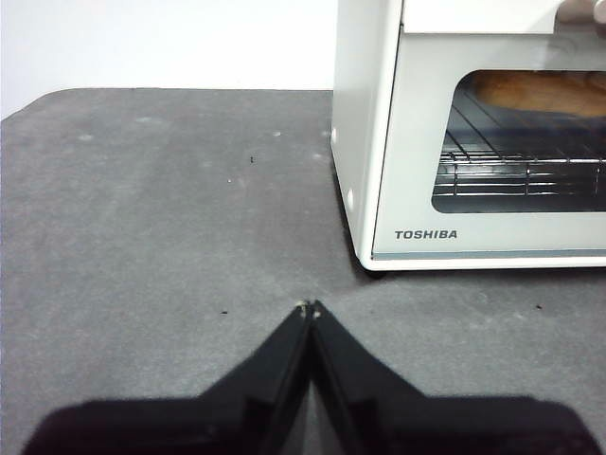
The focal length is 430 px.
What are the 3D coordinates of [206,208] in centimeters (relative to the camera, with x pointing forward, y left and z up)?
(39.1, 9.4, 1.8)

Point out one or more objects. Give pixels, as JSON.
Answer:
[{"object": "wire rack", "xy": [517, 151]}]

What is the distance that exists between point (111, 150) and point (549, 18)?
0.44m

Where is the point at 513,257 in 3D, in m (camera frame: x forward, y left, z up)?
(0.282, -0.133, -0.019)

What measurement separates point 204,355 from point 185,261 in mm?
94

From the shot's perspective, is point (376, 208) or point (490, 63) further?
point (376, 208)

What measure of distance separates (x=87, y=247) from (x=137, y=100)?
36.8 cm

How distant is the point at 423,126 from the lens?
9.29 inches

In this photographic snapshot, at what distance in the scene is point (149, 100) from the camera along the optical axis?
2.097 feet

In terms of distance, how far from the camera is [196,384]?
237 mm

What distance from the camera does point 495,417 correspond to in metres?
0.05

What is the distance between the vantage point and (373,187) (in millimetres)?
261

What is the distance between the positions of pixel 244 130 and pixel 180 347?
0.35 m

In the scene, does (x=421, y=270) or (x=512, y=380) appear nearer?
(x=512, y=380)

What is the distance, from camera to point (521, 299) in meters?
0.30

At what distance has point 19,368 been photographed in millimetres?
243

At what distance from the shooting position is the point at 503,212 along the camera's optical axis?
0.27m

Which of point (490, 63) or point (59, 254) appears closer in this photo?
point (490, 63)
